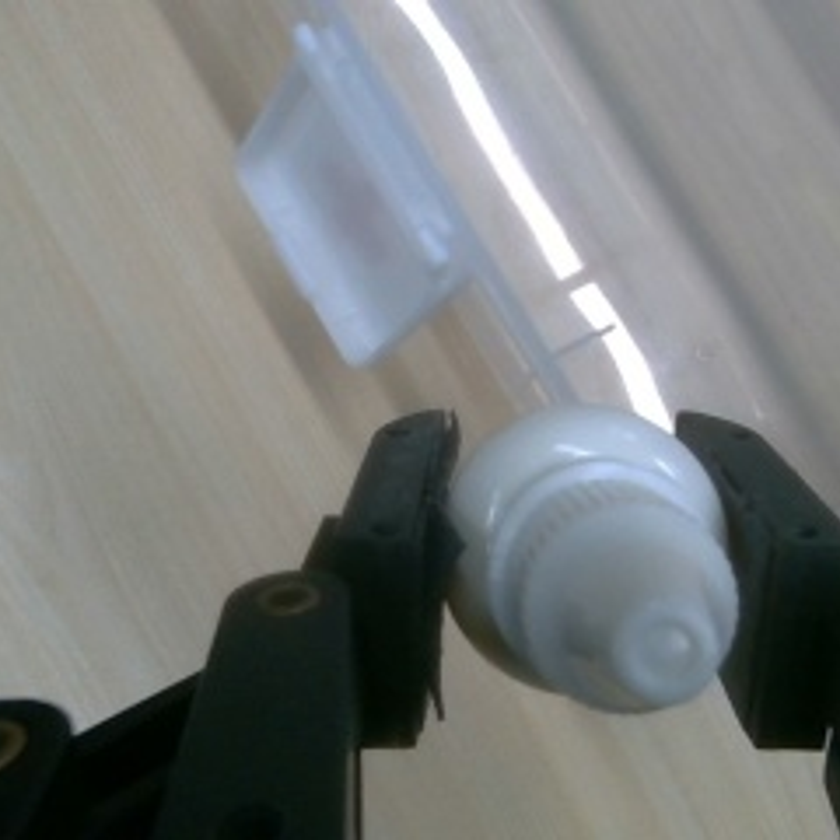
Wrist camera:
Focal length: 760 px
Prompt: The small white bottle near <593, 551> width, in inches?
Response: Roughly 1.1 in.

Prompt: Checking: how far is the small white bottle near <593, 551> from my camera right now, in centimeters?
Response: About 6.9 cm.

